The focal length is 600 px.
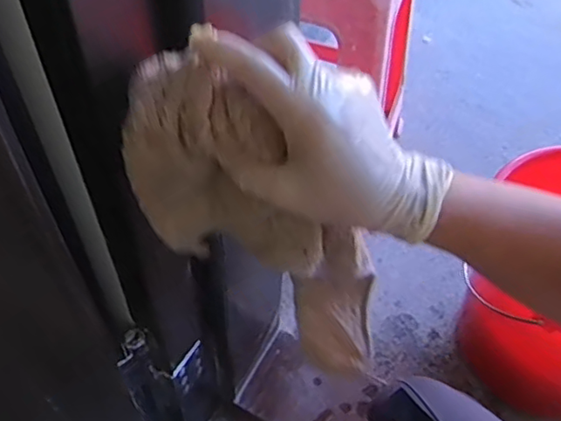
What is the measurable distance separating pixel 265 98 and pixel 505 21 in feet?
4.833

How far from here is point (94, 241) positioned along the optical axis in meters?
0.504

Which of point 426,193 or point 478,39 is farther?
point 478,39

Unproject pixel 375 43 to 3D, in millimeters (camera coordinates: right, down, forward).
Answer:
(137, -241, 857)

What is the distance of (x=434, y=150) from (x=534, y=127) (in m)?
0.249

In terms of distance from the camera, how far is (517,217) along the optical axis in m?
0.359

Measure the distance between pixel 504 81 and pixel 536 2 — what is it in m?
0.362

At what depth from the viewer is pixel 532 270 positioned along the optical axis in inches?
14.38

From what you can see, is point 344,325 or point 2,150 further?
point 344,325

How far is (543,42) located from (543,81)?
0.167m

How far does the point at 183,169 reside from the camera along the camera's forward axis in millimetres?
346

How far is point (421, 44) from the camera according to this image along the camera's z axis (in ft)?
4.941

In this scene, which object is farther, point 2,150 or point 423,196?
point 423,196

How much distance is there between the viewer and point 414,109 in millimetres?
1319

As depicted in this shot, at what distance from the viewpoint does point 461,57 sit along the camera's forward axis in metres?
1.510

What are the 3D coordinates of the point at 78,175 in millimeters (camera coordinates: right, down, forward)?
(-148, -26, 444)

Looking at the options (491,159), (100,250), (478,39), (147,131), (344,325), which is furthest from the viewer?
(478,39)

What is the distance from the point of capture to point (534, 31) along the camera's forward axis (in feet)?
5.140

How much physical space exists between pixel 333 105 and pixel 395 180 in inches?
2.23

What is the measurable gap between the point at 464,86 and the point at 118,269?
3.647 feet

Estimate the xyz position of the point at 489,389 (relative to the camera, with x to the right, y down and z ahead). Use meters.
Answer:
(0.334, 0.286, 0.945)

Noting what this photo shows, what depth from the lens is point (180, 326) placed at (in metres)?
0.642

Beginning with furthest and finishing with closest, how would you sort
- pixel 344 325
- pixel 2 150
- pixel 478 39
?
pixel 478 39
pixel 344 325
pixel 2 150
